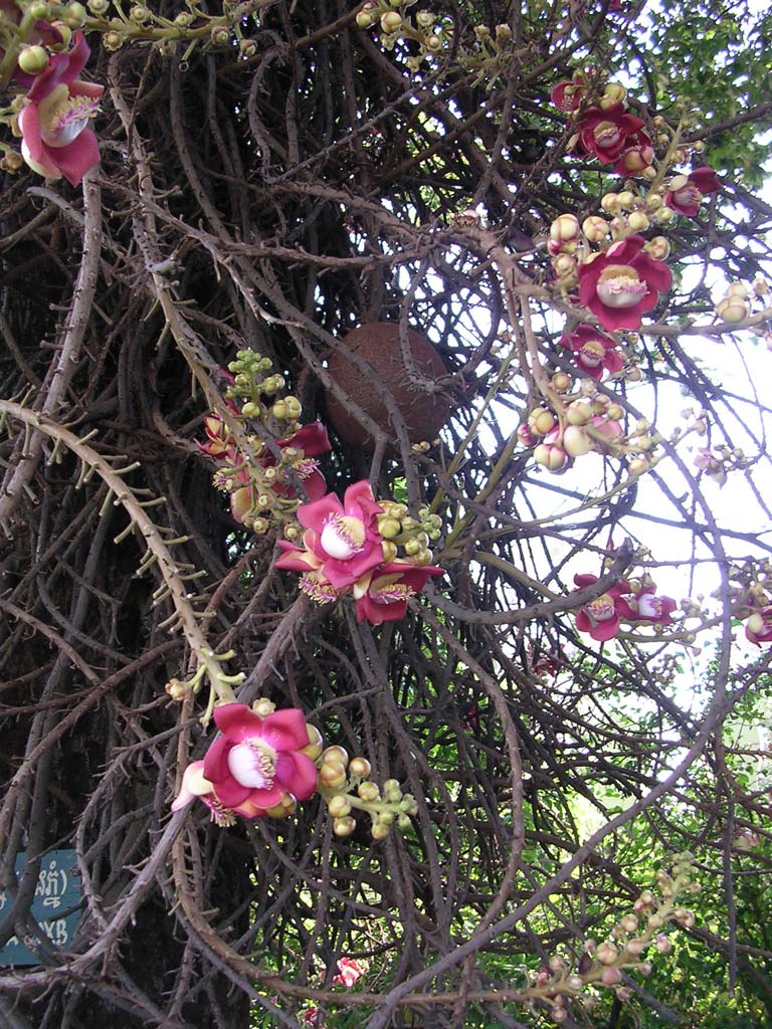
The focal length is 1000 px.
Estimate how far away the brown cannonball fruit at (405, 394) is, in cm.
102.3
